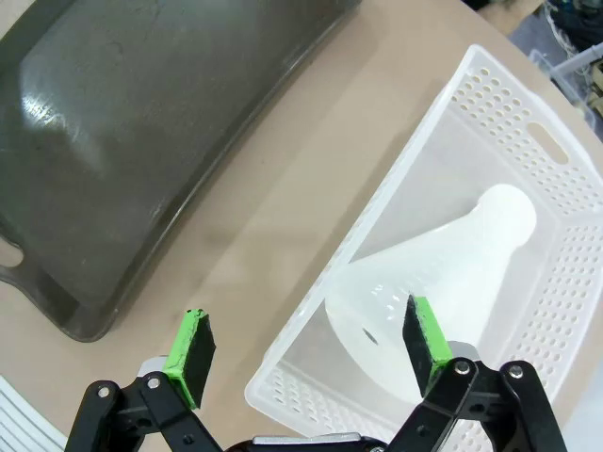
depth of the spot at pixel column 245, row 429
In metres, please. 0.239 m
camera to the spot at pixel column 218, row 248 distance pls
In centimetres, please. 24.5 cm
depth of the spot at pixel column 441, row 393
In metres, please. 0.078 m
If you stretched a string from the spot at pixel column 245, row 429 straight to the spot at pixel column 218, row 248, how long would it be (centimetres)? 14.7 cm
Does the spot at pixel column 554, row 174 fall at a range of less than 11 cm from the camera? no
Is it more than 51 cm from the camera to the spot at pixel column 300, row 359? no
